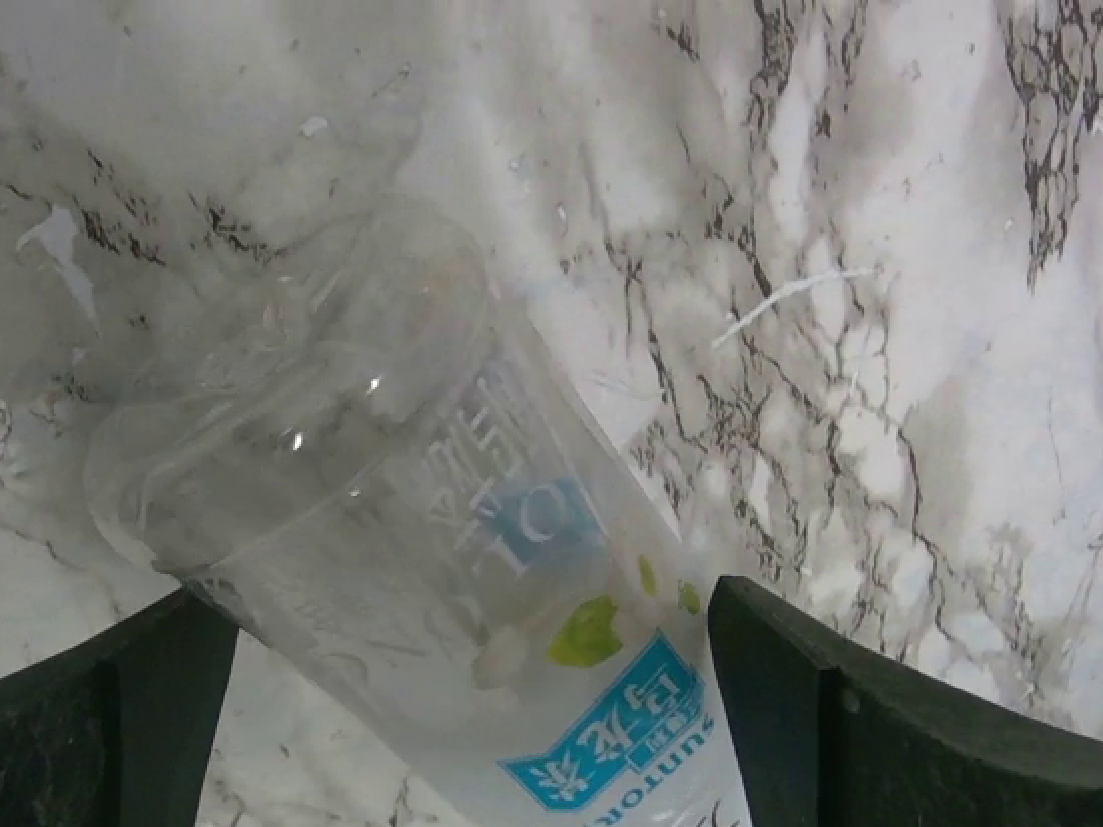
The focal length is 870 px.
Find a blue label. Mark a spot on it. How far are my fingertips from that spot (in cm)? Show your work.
Where the fingertips would meet: at (467, 591), depth ≈ 14.9 cm
Blue label: at (645, 712), depth ≈ 13.8 cm
Forward = object depth − fingertip depth = 13.8 − 14.9 = -1.1 cm
Right of the fingertips ≈ 2.9 cm
Down from the fingertips ≈ 1.8 cm
Total distance = √(forward² + right² + down²) = √((-1.1)² + 2.9² + 1.8²) = 3.6 cm
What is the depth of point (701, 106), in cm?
16.0
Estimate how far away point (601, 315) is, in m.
0.172
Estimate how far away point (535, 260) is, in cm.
16.2
